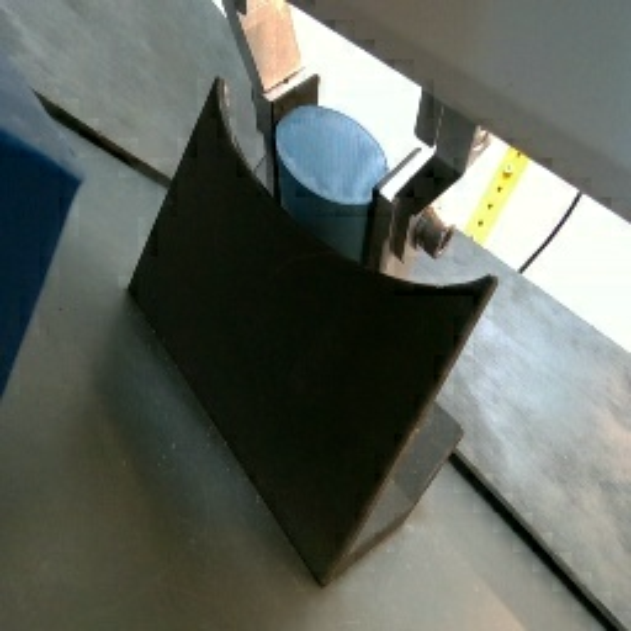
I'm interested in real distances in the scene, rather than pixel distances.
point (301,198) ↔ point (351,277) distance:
1 in
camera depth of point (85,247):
6 in
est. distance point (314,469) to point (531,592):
7 in
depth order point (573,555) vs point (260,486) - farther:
point (573,555)
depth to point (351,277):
4 in
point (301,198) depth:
5 in
